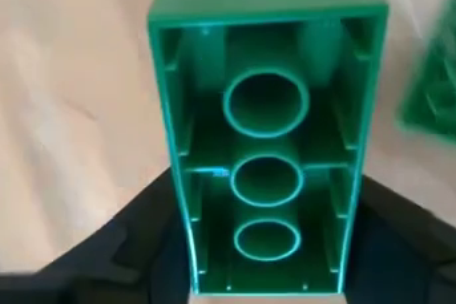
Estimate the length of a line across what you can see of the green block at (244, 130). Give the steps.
True size: about 3.1 cm
Edge pixels: (166, 130), (367, 130)
Apparent size = 367 - 166 = 201 px
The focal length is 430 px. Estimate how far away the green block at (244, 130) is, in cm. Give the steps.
Depth = focal length * true size / apparent size = 430 * 3.1 / 201 = 6.6 cm
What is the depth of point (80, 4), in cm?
26.9
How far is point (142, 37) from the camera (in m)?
0.252
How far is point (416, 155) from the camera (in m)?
0.195
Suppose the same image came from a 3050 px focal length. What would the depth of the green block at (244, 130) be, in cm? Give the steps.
Depth = focal length * true size / apparent size = 3050 * 3.1 / 201 = 47.0 cm
